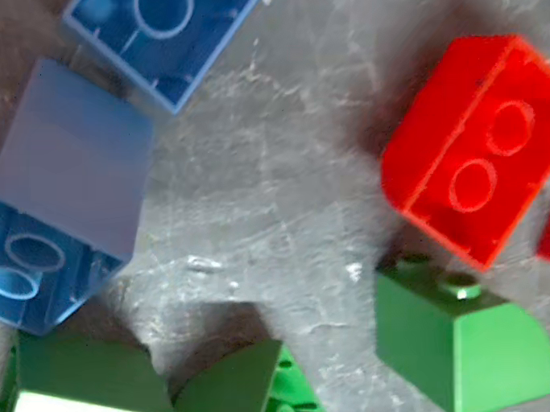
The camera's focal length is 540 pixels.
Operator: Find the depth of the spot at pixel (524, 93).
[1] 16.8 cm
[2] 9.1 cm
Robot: [1]
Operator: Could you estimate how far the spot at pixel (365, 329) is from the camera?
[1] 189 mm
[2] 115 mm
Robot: [1]
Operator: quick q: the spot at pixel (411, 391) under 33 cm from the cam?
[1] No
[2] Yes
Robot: [2]
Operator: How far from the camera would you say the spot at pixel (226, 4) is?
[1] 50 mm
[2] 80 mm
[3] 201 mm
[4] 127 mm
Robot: [4]
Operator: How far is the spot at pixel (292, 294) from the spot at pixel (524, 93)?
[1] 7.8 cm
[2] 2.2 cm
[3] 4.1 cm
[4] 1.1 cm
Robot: [1]
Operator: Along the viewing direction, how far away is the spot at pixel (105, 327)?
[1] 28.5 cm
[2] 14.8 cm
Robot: [2]
